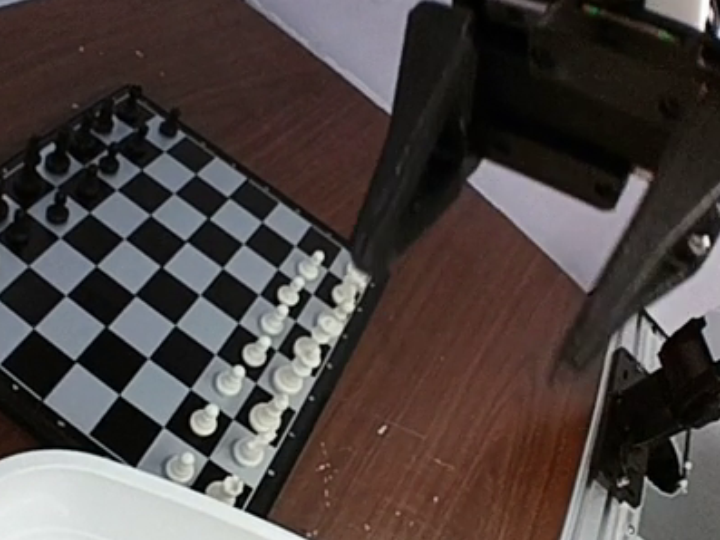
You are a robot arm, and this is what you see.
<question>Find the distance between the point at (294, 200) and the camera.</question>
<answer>The estimated depth of the point at (294, 200) from the camera is 52.6cm.</answer>
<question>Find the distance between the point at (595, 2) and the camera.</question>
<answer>The estimated depth of the point at (595, 2) from the camera is 15.8cm.</answer>
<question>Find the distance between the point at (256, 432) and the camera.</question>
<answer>The estimated depth of the point at (256, 432) from the camera is 35.4cm.</answer>
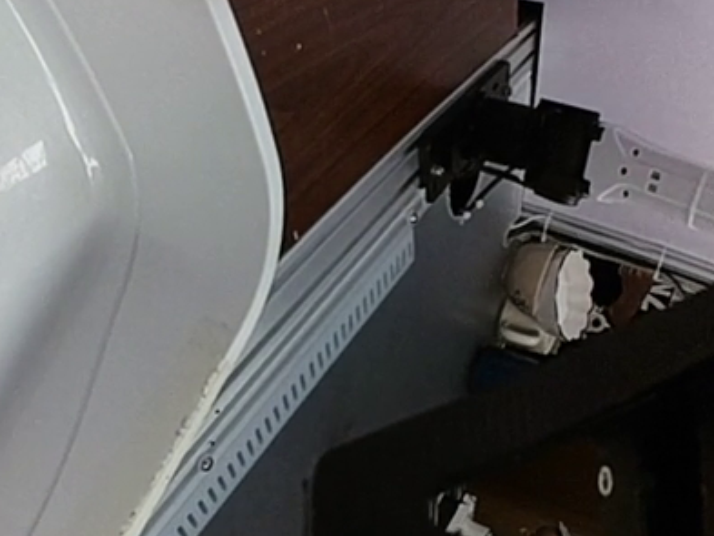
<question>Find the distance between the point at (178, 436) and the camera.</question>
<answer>The estimated depth of the point at (178, 436) from the camera is 21.0cm.</answer>
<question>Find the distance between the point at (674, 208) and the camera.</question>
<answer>The estimated depth of the point at (674, 208) from the camera is 42.2cm.</answer>
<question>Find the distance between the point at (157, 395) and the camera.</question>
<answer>The estimated depth of the point at (157, 395) from the camera is 22.0cm.</answer>
